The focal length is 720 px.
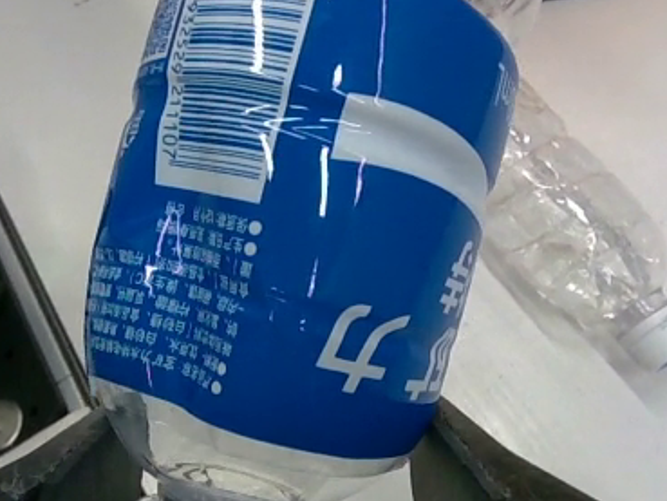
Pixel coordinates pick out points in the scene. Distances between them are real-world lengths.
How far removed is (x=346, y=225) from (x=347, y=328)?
1.5 centimetres

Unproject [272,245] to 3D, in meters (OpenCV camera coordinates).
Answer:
(-0.009, -0.001, 0.103)

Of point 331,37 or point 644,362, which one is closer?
point 331,37

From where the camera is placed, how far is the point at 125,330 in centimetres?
10.8

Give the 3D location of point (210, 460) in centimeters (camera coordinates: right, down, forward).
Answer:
(-1.9, 3.2, 10.6)

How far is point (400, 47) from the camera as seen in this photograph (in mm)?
108

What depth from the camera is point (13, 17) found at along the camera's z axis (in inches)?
20.29

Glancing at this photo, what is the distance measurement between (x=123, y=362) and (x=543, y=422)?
277mm

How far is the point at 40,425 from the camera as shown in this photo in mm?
370

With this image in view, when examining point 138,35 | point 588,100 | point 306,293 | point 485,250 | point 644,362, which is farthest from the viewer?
point 138,35

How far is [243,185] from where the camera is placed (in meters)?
0.10

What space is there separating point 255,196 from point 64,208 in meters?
0.37

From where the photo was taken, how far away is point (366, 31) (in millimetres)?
107

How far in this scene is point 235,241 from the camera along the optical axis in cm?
10.4

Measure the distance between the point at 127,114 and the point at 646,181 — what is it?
0.31 meters

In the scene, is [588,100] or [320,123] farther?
[588,100]

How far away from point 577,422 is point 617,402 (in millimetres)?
21

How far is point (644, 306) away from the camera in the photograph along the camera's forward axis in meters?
0.33

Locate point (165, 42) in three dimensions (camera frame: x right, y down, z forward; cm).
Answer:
(-2.7, -3.3, 11.7)

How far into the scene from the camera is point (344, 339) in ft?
0.34

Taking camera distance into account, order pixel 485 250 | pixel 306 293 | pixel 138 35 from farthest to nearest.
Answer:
pixel 138 35
pixel 485 250
pixel 306 293

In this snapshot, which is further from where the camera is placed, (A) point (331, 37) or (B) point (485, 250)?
(B) point (485, 250)
